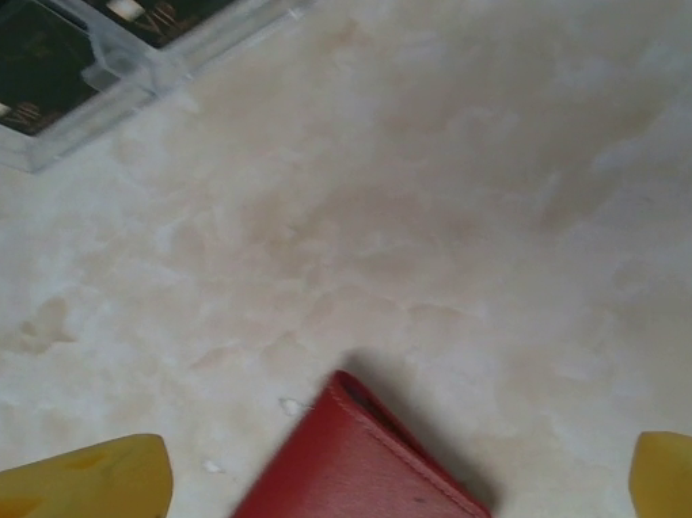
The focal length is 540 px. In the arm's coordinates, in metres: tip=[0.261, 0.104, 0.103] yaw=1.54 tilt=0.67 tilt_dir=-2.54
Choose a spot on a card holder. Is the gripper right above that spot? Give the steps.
Card holder: pixel (350, 495)
Going straight down, the gripper lands at: (518, 380)
Offset right in the picture ≈ -0.057 m
Offset up in the picture ≈ -0.042 m
Picture right, in the arm's axes = (cos(yaw), sin(yaw)) = (cos(1.54), sin(1.54)) = (0.031, 1.000)
Picture up, in the arm's axes = (-sin(yaw), cos(yaw)) = (-1.000, 0.031)
Move = offset right · picture right + offset up · picture up = -0.057 · (0.031, 1.000) + (-0.042) · (-1.000, 0.031) = (0.040, -0.058) m
Target = tip + move = (0.261, 0.104) + (0.040, -0.058) = (0.301, 0.046) m
Distance to move = √(0.040² + (-0.058)²) = 0.070 m
Lined up (within 0.02 m)? 0.070 ≥ 0.02, so no
